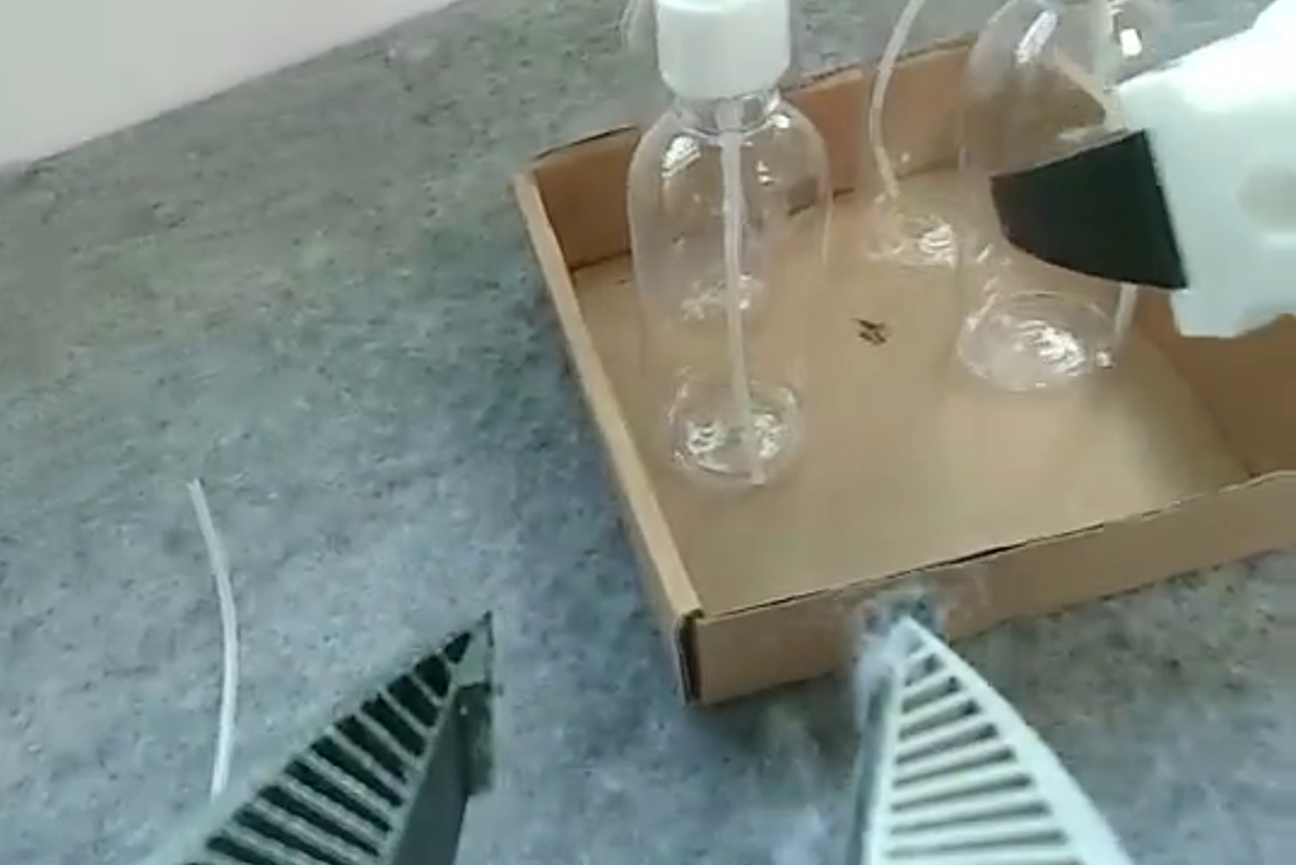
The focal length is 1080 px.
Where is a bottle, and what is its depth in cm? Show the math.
Location: (726, 179)
Edges: (629, 201), (829, 201)
Span in pixels = 829 - 629 = 200 px
True span ≈ 4.2 cm
Depth = focal length * true span / span in pixels = 1080 * 4.2 / 200 = 22.7 cm
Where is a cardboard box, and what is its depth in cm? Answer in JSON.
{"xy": [1024, 504], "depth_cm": 25.8}
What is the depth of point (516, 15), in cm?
41.8
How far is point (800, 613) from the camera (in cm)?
21.6
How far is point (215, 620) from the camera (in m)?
0.278
